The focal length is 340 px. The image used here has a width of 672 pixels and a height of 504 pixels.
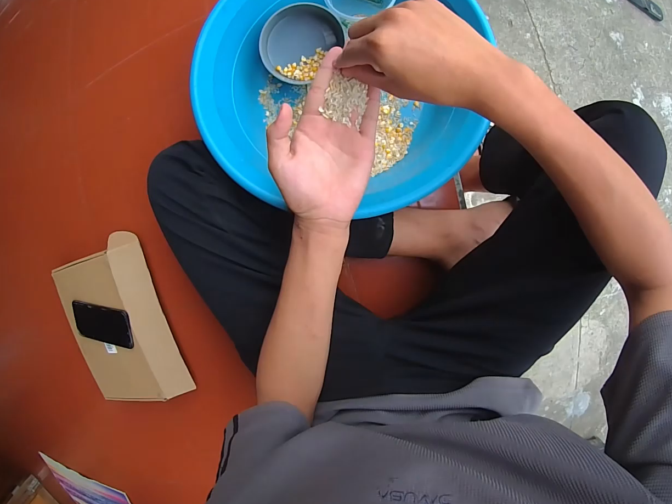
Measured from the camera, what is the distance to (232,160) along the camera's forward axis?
38.6cm

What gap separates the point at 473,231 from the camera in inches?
18.22

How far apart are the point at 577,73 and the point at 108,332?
128.1 cm

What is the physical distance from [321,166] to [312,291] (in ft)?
0.431

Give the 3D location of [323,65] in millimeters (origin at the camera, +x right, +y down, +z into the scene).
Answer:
(-16, -184, 299)

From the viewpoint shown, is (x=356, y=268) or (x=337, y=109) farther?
(x=356, y=268)

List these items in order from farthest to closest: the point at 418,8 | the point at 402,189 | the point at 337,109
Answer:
1. the point at 402,189
2. the point at 337,109
3. the point at 418,8

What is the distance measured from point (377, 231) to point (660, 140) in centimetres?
38.1

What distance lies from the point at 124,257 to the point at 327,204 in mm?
405

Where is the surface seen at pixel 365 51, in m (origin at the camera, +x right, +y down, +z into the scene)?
(0.019, -0.148, 0.218)

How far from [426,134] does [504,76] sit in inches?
9.88

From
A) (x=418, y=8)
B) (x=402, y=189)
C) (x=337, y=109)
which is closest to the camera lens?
(x=418, y=8)

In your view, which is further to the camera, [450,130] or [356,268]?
[356,268]

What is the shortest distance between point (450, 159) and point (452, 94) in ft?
0.496

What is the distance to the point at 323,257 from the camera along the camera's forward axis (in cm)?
35.5

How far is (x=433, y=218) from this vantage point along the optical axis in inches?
18.41

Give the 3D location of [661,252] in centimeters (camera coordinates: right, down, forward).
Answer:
(27.4, 0.3, 18.6)

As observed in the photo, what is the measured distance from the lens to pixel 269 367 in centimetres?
38.4

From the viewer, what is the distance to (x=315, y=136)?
12.92 inches

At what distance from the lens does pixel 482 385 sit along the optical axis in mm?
377

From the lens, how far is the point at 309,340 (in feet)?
1.227

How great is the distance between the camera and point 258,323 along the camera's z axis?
44.5cm

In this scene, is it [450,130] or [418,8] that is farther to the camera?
[450,130]
